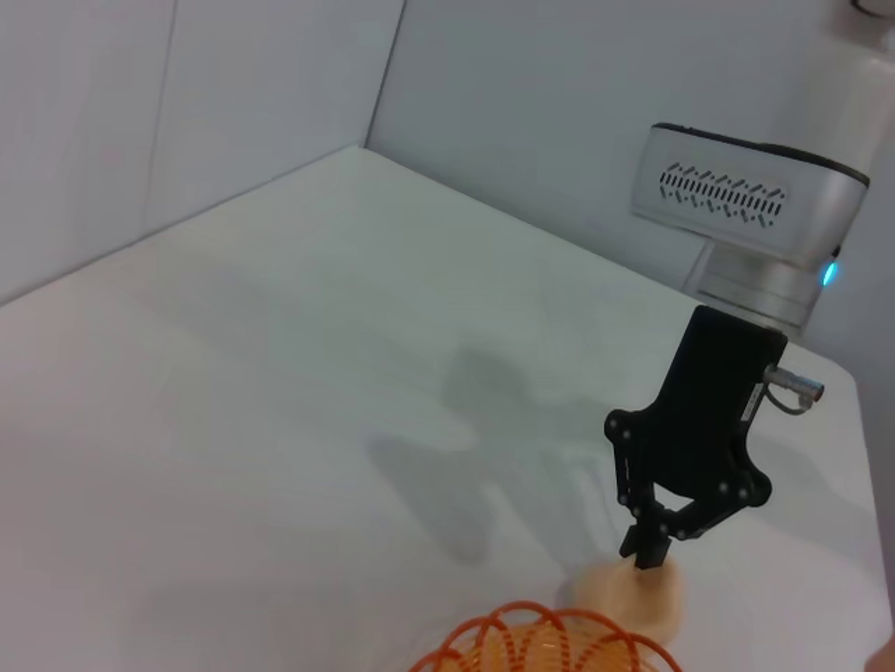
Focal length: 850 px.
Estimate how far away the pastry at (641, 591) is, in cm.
45.4
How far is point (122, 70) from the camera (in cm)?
52.4
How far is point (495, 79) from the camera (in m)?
0.88
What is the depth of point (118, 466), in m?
0.45
